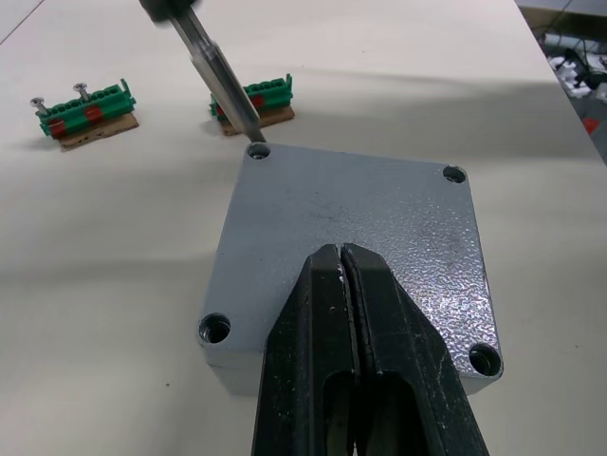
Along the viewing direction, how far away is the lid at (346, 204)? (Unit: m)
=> About 0.116 m.
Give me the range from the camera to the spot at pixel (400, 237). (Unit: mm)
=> Roughly 109 mm from the viewpoint.
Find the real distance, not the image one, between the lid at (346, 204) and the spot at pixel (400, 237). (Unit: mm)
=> Looks like 19 mm.
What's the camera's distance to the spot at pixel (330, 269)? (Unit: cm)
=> 8.8 cm, roughly.
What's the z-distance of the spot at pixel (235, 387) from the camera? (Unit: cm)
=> Its depth is about 11.4 cm.
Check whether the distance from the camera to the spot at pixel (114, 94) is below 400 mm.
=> yep
